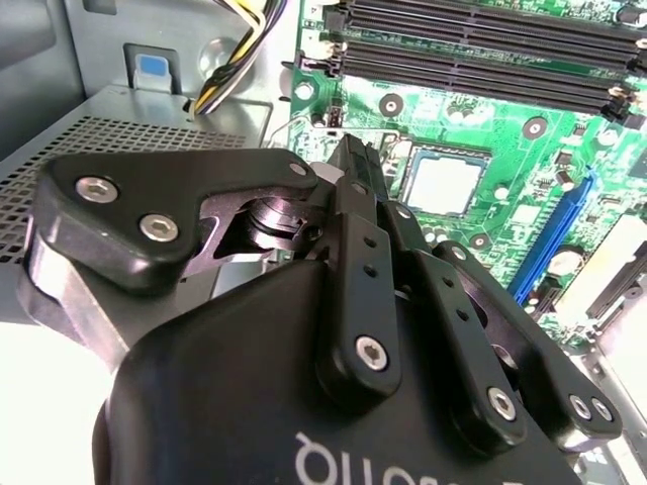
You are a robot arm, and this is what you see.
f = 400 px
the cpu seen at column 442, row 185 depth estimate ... 9 in
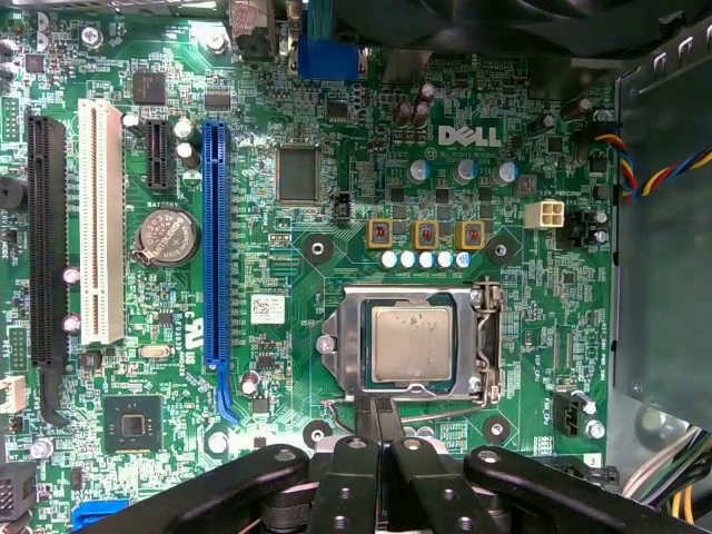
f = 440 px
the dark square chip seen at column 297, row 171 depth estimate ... 7 in
